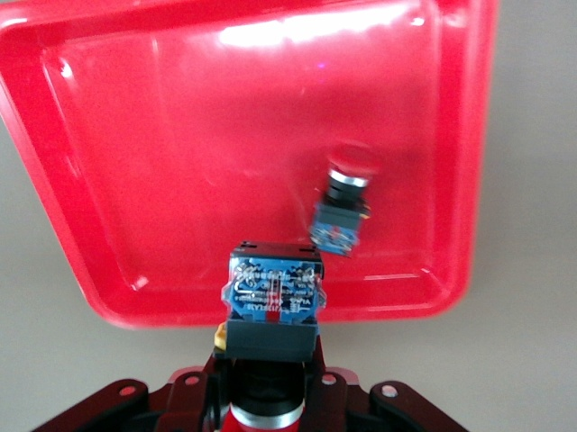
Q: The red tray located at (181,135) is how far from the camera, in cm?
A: About 27.1cm.
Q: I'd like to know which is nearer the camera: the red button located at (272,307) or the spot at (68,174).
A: The red button located at (272,307) is nearer.
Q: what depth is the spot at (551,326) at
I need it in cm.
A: About 31.9cm from the camera.
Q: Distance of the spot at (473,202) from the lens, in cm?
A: Roughly 24.6cm.
